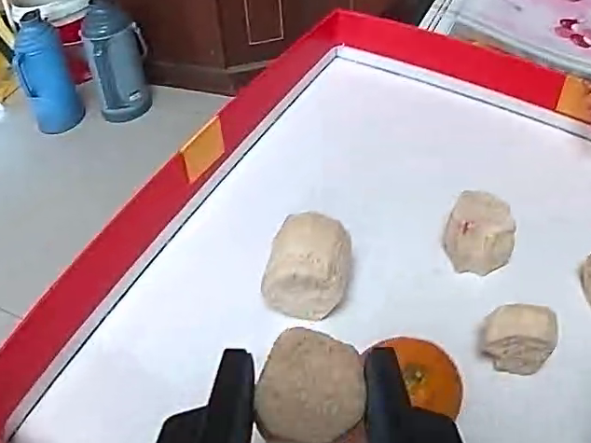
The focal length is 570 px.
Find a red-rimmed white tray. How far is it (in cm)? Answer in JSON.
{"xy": [375, 119], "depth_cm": 26.5}
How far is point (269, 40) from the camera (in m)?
1.567
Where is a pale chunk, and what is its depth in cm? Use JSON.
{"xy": [308, 270], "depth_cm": 17.3}
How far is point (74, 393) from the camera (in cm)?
16.8
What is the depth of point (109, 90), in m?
1.519
